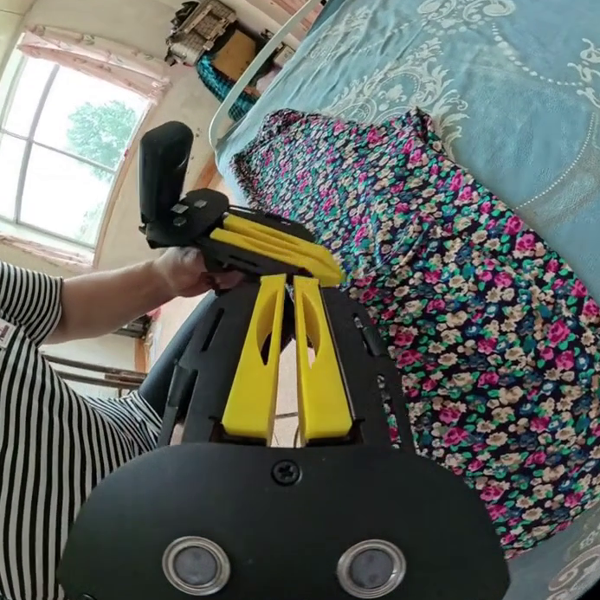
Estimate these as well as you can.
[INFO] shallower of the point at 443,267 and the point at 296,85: point at 443,267
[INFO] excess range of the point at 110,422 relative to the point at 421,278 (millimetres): 52
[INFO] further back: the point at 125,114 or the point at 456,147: point at 125,114
